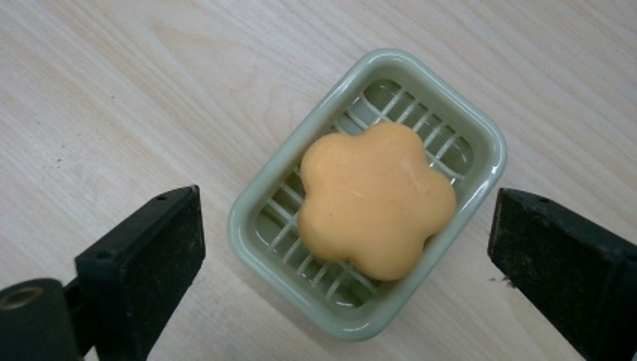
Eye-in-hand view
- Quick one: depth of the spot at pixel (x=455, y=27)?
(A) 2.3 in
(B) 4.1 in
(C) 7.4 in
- (C)
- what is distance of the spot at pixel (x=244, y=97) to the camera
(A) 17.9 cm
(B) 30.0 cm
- (A)
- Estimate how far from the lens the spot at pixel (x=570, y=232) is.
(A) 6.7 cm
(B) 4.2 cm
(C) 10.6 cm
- (A)
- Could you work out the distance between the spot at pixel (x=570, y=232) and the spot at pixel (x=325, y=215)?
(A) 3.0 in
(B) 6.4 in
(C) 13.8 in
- (A)
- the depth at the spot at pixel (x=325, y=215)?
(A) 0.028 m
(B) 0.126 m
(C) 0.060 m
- (B)
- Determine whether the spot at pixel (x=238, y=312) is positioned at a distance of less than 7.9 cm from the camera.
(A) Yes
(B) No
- (B)
